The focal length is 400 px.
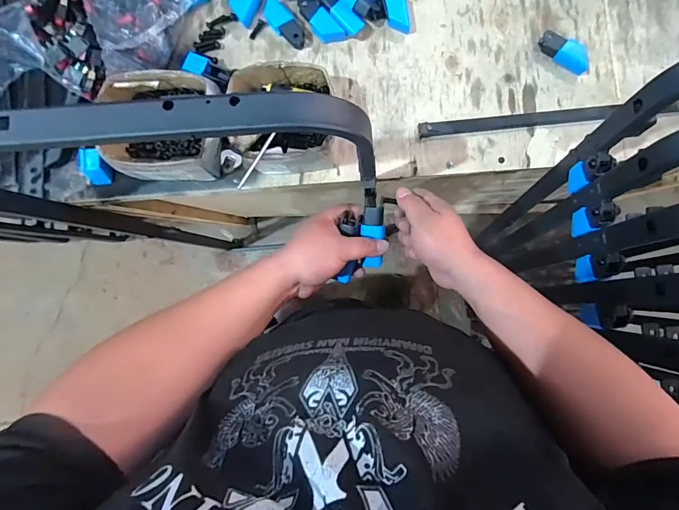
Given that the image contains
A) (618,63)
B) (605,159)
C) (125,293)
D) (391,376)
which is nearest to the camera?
(391,376)

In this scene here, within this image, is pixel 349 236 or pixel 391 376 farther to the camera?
pixel 349 236

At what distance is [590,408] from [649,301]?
6.91 inches

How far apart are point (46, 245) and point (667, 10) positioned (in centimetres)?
177.5

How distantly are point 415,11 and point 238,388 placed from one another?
61.5 centimetres

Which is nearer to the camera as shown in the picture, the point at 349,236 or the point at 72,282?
the point at 349,236

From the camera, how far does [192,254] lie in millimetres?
1405

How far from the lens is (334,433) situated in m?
0.267

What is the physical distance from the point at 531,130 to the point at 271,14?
45.5 centimetres

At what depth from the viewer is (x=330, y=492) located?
232mm

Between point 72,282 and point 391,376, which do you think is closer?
point 391,376

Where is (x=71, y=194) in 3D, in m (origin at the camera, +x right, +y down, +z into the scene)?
(-0.402, -0.097, 0.668)

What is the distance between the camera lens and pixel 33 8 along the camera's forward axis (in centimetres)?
60.1

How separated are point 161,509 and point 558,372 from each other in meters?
0.302

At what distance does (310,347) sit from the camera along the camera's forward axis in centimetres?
34.4

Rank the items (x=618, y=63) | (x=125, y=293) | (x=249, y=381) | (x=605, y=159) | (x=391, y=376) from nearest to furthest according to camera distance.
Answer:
(x=391, y=376), (x=249, y=381), (x=605, y=159), (x=618, y=63), (x=125, y=293)

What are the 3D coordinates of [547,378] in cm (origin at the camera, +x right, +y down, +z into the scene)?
(18.6, 10.9, 34.8)

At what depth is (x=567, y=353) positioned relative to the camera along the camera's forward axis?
340 mm

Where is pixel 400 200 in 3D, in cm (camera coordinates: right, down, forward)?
(7.5, -6.7, 47.2)

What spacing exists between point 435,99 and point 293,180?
0.263 meters

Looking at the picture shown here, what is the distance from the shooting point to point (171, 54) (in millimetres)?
641

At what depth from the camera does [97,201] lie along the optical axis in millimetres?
676

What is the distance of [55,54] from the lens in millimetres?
606
